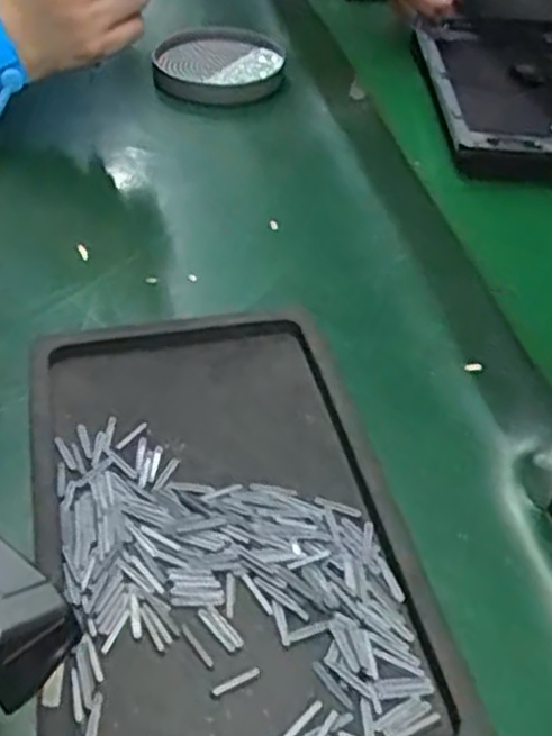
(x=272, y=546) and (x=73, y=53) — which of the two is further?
(x=73, y=53)

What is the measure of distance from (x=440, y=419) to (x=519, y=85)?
385mm

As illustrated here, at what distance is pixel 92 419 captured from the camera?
1.369 feet

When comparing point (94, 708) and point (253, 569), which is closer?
point (94, 708)

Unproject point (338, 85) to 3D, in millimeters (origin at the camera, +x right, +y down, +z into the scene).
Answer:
(53, -238, 711)

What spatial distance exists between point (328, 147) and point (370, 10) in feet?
0.959

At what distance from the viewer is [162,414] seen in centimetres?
42.3

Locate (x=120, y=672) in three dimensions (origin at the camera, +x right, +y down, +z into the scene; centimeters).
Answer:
(-5.9, 11.6, 33.0)

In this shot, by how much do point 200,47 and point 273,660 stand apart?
565 millimetres

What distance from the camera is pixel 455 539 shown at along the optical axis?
1.307 feet

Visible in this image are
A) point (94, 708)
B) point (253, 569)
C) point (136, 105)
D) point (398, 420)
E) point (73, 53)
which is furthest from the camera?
point (136, 105)

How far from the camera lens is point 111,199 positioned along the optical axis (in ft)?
1.877

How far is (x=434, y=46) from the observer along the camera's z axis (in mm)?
760

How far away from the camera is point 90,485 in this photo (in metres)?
0.387

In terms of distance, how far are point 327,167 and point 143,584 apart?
362 millimetres

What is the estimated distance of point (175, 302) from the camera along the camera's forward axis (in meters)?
0.515

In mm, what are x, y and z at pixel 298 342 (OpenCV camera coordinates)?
(12, -14, 465)

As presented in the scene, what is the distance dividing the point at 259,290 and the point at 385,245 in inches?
3.51

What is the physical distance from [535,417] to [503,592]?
100mm

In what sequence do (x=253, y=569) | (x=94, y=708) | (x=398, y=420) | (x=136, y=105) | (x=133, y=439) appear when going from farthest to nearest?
1. (x=136, y=105)
2. (x=398, y=420)
3. (x=133, y=439)
4. (x=253, y=569)
5. (x=94, y=708)

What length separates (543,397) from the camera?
45.2 centimetres

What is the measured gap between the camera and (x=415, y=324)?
0.498 m

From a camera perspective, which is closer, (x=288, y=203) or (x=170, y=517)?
(x=170, y=517)
